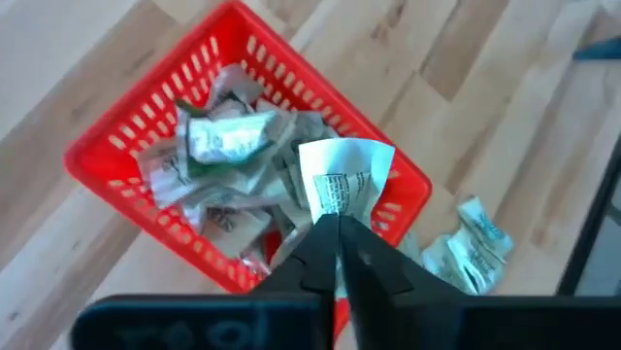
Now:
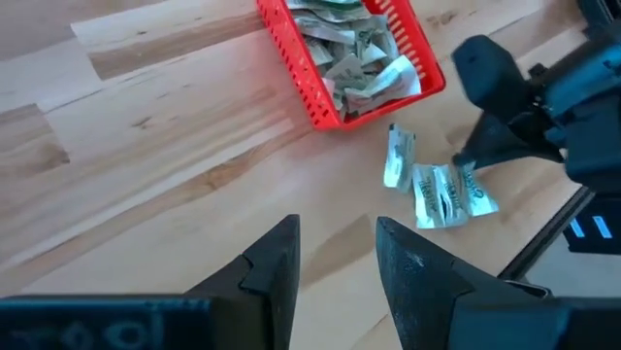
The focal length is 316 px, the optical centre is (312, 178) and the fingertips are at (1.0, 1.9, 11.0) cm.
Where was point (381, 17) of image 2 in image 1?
[312, 113]
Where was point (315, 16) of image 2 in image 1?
[221, 187]
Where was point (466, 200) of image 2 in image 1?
[493, 255]
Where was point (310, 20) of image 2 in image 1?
[218, 196]
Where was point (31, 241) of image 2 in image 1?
out of view
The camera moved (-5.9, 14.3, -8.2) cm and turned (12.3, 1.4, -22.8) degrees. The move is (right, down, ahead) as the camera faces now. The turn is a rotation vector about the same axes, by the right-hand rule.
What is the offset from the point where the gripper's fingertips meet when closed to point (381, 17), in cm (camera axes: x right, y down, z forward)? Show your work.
Match in image 1: (312, 113)
Lens distortion: small
Without the rotation = (312, 113) rotated by (-12.3, -1.4, 22.8) degrees = (316, 183)
Shift in y = 183 - 17 = 166 px
Pixels from centre = 183 - 178 = 5 px
Depth = (focal length * move down - pixels from centre * move ahead) / shift = (316 * 14.3 - 5 * (-8.2)) / 166 = (4518.8 - (-41)) / 166 = 4559.8 / 166 = 27.5 cm
Right of the camera = (x - centre x) * depth / focal length = (381 - 312) * 27.5 / 316 = 6.0 cm
Down from the camera = (y - centre y) * depth / focal length = (17 - 178) * 27.5 / 316 = -14.0 cm
From the fingertips = (right, down, depth) - fingertips = (6.0, -14.0, 27.5) - (1.0, 1.9, 11.0) = (5.0, -15.9, 16.5) cm
Between the fingers? no
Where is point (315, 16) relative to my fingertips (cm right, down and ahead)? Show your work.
Match in image 1: (221, 187)
Lens distortion: small
Without the rotation = (221, 187) rotated by (-12.3, -1.4, 22.8) degrees = (201, 216)
Shift in y = 216 - 16 = 200 px
Pixels from centre = 216 - 178 = 38 px
Depth = (focal length * move down - pixels from centre * move ahead) / shift = (316 * 14.3 - 38 * (-8.2)) / 200 = (4518.8 - (-311.6)) / 200 = 4830.4 / 200 = 24.2 cm
Right of the camera = (x - centre x) * depth / focal length = (315 - 312) * 24.2 / 316 = 0.2 cm
Down from the camera = (y - centre y) * depth / focal length = (16 - 178) * 24.2 / 316 = -12.4 cm
From the fingertips = (right, down, depth) - fingertips = (0.2, -12.4, 24.2) - (1.0, 1.9, 11.0) = (-0.8, -14.3, 13.2) cm
Between the fingers? no
